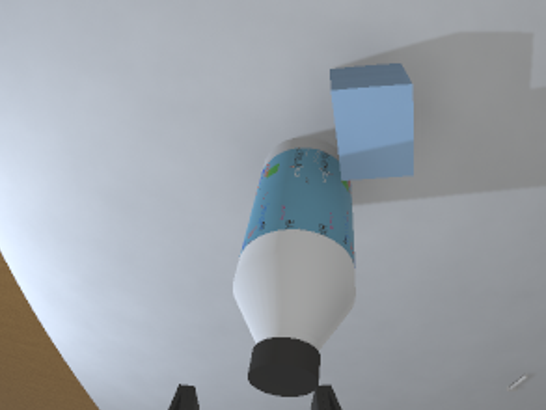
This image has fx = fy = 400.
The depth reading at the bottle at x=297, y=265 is 170 mm.
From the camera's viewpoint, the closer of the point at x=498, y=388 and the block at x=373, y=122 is the block at x=373, y=122.
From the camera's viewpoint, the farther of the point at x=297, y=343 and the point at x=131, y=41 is the point at x=131, y=41.
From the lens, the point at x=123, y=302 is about 400 mm away.
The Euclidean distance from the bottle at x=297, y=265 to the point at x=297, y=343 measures 34 mm.
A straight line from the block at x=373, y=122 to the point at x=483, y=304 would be 239 mm long.
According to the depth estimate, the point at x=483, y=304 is 335 mm from the camera.
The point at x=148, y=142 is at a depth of 274 mm.
